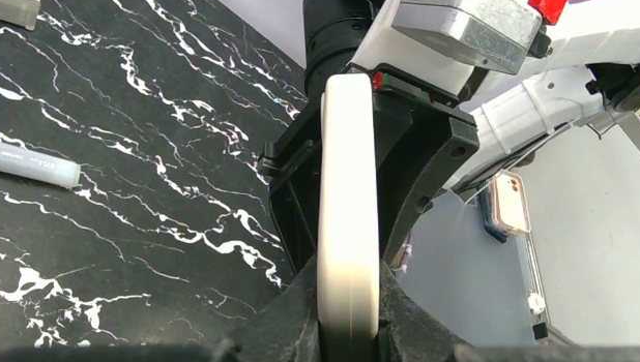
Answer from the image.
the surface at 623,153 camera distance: 255.5 cm
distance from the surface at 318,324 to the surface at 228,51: 60.2 cm
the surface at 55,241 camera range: 36.8 cm
